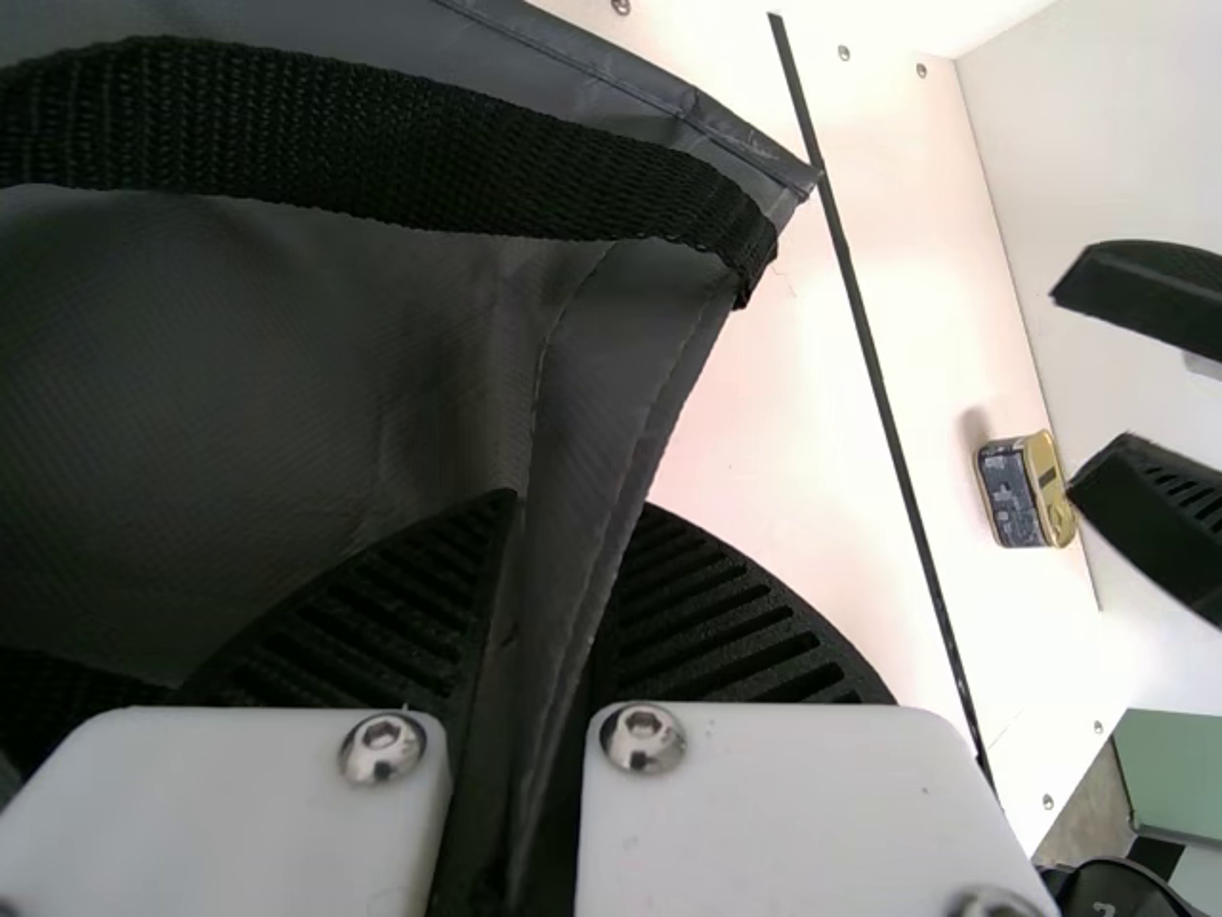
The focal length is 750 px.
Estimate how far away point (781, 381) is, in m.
0.493
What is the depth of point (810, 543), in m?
0.486
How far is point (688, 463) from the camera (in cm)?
42.8
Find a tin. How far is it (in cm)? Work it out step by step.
Pixel: (1011, 493)
Edge pixels: (1007, 437), (1042, 547)
Apparent span = √((1042 - 1007)² + (547 - 437)²) = 115 px
Physical span ≈ 9.6 cm
Depth = focal length × physical span / apparent span = 750 × 9.6 / 115 = 62.6 cm
